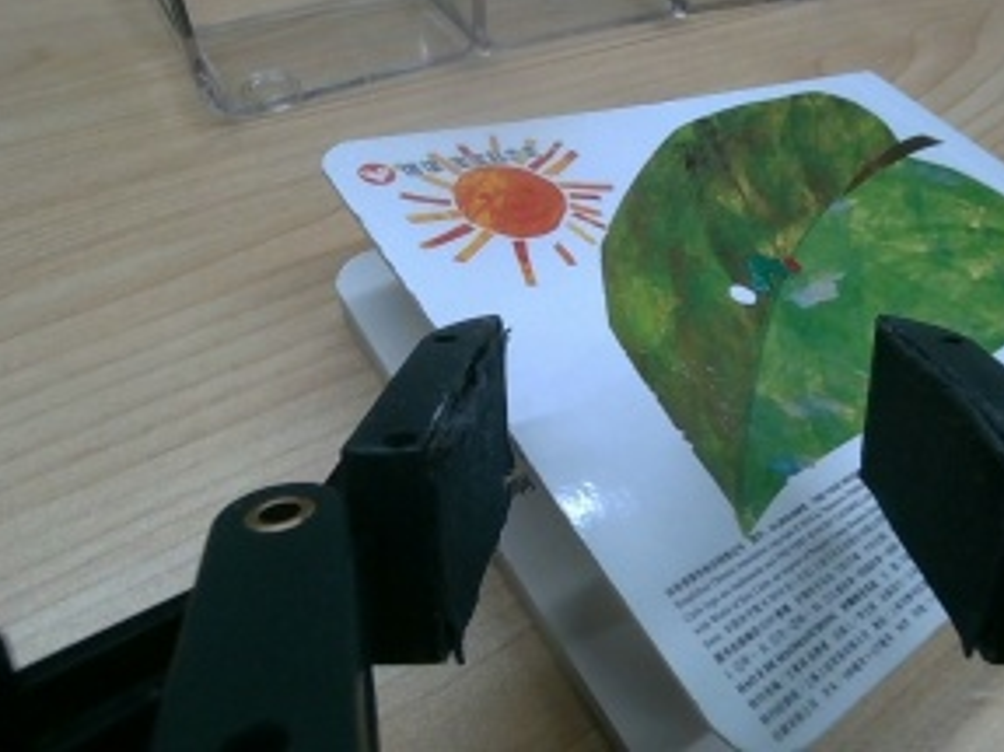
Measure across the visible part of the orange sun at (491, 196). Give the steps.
True size ≈ 3.7 cm
Edge pixels: (421, 174), (588, 228)
Size in pixels = √((588 − 421)² + (228 − 174)²) = 176 px
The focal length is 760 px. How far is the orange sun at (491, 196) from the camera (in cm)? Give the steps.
Distance from the camera = focal length × true size / size in pixels = 760 × 3.7 / 176 = 16.0 cm
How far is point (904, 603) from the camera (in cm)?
9.8
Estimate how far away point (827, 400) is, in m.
0.132
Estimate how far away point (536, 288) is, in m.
0.137
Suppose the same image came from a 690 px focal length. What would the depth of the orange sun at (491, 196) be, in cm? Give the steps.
Distance from the camera = focal length × true size / size in pixels = 690 × 3.7 / 176 = 14.5 cm
